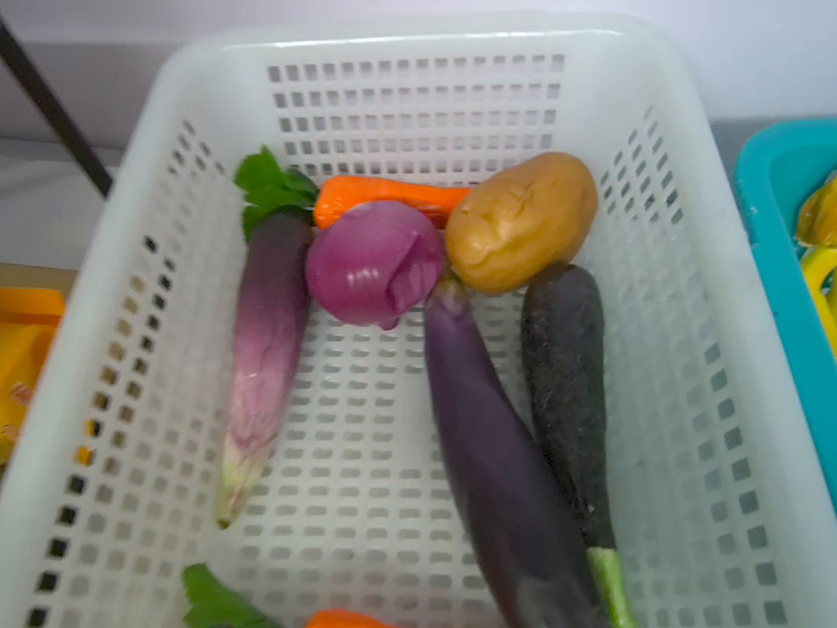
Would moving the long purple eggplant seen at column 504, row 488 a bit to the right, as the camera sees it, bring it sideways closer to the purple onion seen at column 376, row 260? no
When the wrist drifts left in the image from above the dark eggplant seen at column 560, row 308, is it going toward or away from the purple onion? toward
